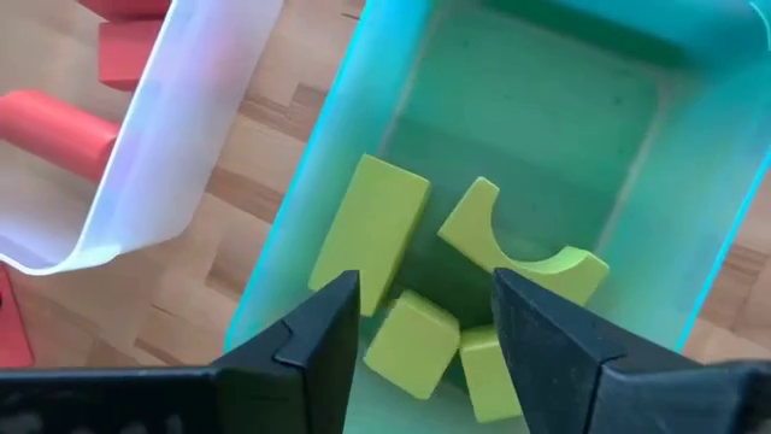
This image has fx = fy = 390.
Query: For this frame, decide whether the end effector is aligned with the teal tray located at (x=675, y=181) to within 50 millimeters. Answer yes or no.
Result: no
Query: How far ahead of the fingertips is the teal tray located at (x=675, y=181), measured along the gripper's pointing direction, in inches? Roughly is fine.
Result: 2 inches
